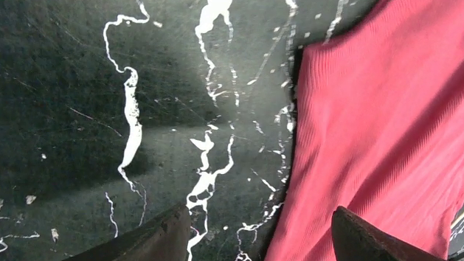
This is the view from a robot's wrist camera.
Prompt: The cloth at pixel <416, 85>, relative to the gripper: left side or right side?
1: left
2: right
Response: 2

Prompt: how much further does the gripper need to advance to be level with the cloth at pixel <416, 85>
1: 6.4 cm
2: 11.7 cm
3: 3.5 cm
Response: 2

